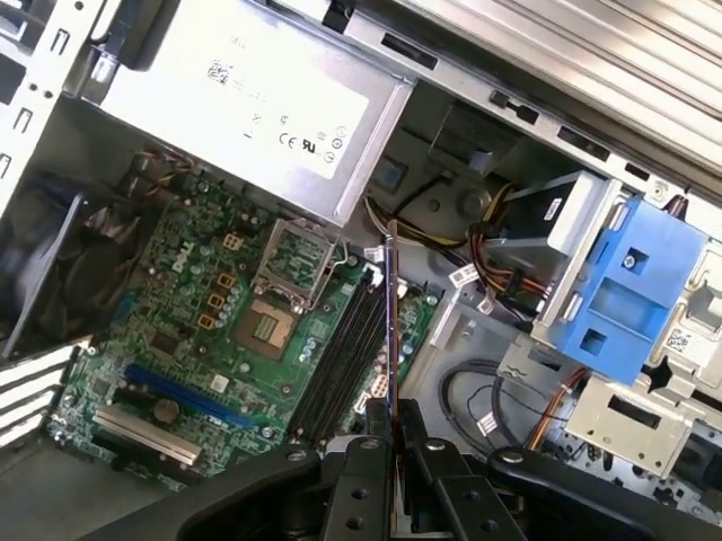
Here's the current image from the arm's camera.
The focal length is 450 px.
Input: Because of the fan, which side of the frame is the safe lane, right or left?
Output: right
Input: Would a robot be mistaken if it reported that the blue drive bracket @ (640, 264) appears left of the fan in the camera image?
Output: yes
Input: For the blue drive bracket to be deleted by the crop, which half of the frame should be trimmed off, left or right?
Output: right
